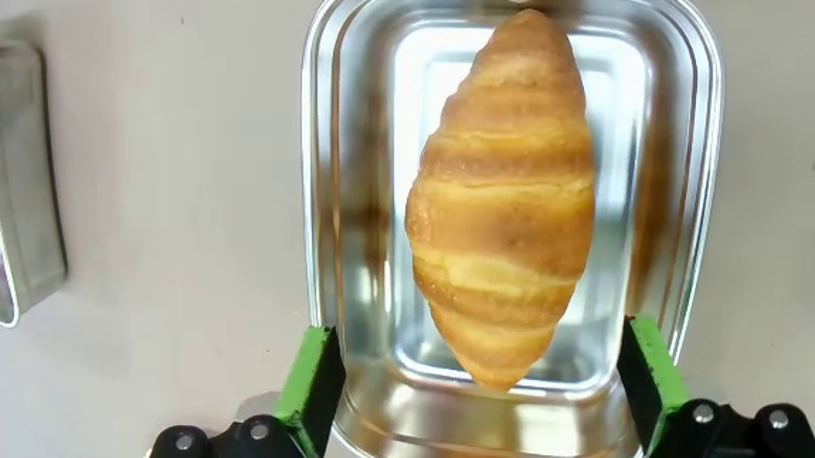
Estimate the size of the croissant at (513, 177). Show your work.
True span ~ 13.0 cm
Edge pixels: (457, 358), (559, 29)
Apparent span = sqrt((559 - 457)**2 + (358 - 29)**2) = 344 px
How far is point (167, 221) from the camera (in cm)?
24.6
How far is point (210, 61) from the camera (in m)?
0.218
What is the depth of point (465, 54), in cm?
19.5
